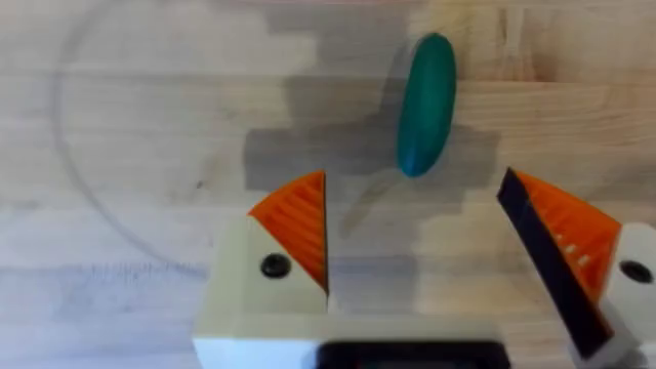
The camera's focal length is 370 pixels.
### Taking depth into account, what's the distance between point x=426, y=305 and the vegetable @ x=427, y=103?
about 16.9 centimeters

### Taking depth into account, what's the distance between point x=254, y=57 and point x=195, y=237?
about 13.4 centimeters

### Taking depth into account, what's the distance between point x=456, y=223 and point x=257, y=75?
about 18.2 centimeters

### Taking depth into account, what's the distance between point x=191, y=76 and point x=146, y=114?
about 4.0 centimeters

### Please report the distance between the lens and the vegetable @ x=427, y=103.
about 22.6 centimeters

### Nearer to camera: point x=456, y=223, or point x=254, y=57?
point x=254, y=57

